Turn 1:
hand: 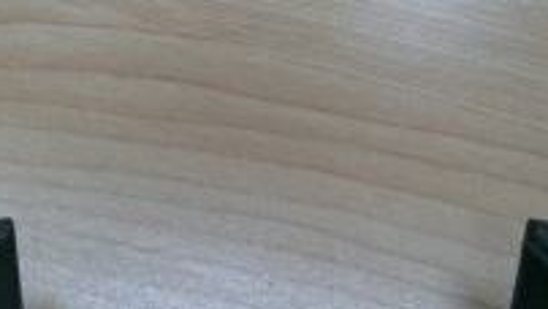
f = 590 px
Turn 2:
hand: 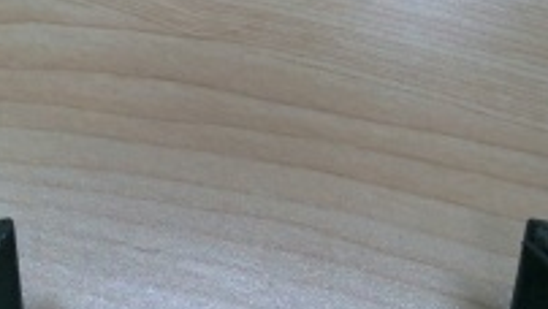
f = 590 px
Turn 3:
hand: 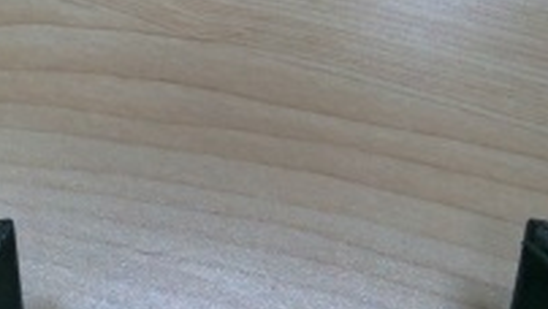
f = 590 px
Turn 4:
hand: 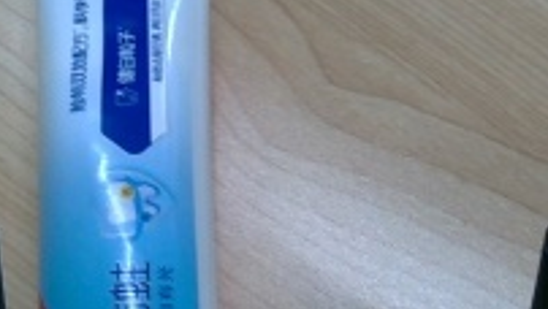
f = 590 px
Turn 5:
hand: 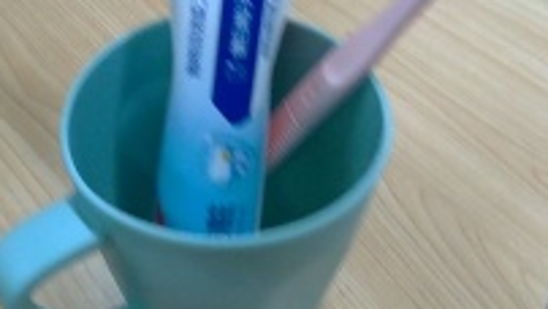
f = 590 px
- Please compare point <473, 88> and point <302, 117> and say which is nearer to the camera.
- point <302, 117>
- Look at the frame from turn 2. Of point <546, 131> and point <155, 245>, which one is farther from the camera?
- point <546, 131>
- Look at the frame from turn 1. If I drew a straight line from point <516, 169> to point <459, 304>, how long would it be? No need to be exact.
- 3 cm
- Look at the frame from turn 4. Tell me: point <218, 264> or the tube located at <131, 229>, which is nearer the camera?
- the tube located at <131, 229>
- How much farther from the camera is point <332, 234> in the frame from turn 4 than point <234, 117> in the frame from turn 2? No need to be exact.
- 3 cm
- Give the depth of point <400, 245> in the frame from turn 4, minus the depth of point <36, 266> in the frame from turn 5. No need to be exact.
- 2 cm
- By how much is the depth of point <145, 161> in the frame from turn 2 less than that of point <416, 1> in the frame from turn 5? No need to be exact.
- 3 cm
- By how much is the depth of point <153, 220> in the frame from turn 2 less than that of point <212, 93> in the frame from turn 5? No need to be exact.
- 4 cm
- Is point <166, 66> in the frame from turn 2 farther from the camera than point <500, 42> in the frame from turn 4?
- nope
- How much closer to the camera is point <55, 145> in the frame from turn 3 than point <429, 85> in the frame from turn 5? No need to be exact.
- 20 cm
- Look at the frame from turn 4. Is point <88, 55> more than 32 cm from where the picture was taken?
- nope
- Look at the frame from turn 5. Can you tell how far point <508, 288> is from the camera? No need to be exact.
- 24 cm
